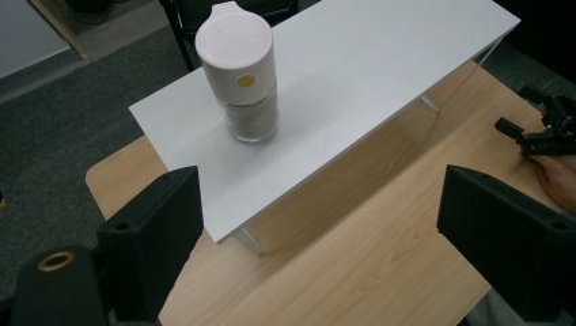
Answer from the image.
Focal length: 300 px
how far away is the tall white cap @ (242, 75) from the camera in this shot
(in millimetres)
245 millimetres.
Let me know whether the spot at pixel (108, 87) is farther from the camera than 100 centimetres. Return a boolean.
True
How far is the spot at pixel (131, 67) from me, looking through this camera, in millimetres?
1506 millimetres.
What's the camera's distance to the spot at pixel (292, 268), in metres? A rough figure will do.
0.53 metres.
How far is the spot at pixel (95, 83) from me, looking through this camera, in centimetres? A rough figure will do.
146 centimetres.
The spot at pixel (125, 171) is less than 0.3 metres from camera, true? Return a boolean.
False
